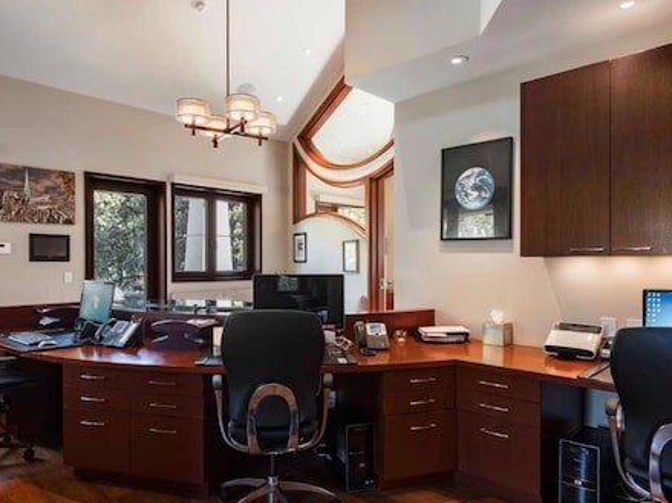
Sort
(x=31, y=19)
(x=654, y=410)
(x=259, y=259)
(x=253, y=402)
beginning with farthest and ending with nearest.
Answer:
1. (x=259, y=259)
2. (x=31, y=19)
3. (x=253, y=402)
4. (x=654, y=410)

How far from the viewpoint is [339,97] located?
6385mm

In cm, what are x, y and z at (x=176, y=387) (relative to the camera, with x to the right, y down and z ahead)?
(-87, 74, 261)

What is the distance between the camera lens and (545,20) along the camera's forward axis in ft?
8.91

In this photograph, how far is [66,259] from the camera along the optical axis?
519 cm

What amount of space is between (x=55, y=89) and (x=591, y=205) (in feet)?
17.0

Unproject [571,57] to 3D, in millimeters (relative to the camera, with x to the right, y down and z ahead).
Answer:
(1427, -1178, 3130)

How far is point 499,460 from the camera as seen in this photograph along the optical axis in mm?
2688

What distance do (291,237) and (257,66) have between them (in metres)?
2.50

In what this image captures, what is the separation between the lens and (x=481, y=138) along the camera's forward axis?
3.52m

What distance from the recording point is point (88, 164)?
17.5 ft

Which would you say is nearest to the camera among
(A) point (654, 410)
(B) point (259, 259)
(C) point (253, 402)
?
(A) point (654, 410)

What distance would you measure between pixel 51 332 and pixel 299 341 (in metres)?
2.36

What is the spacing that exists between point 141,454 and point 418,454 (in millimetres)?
1571

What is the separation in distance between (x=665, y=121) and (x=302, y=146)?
5.03 metres

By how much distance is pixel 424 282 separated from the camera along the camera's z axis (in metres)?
3.86

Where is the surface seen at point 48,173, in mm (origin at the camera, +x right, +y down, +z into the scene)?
(-3027, -816, 5046)

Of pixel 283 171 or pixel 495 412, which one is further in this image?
pixel 283 171

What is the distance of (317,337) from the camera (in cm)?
231

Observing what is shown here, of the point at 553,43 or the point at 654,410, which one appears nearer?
the point at 654,410

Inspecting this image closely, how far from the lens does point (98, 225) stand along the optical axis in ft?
18.2

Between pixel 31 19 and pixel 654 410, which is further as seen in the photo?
pixel 31 19

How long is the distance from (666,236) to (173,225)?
5.18 metres
